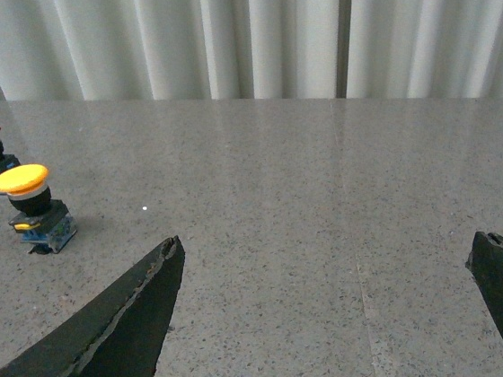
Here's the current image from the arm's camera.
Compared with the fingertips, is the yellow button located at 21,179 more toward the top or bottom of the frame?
top
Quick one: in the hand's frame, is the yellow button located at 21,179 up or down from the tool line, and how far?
8.8 centimetres down
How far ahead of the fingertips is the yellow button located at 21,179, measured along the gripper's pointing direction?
17.2 centimetres
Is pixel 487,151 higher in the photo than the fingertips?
yes
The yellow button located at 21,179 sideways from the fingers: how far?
23.0 centimetres to the left
